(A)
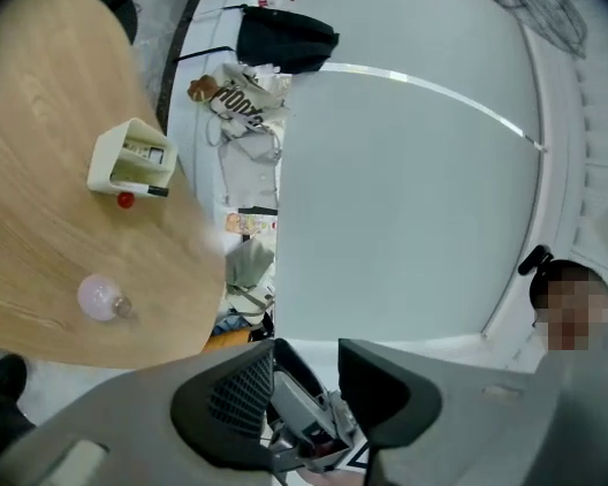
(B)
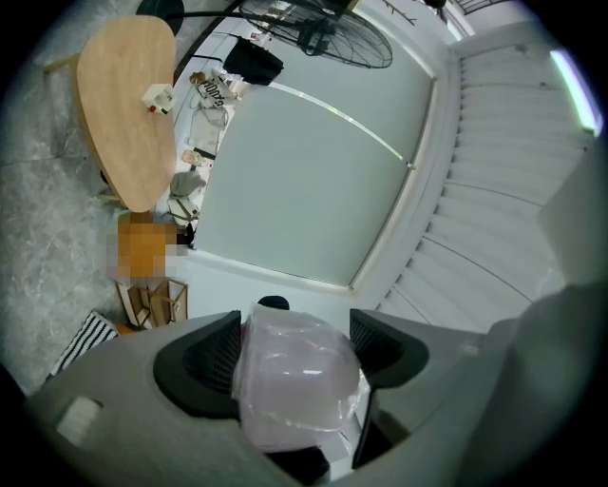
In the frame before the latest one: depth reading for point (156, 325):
35.1 centimeters
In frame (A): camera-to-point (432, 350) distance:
106.1 centimeters
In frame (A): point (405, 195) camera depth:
88.1 centimeters
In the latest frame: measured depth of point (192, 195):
100.8 centimeters
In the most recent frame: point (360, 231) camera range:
164.3 centimeters
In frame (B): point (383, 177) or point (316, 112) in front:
point (316, 112)
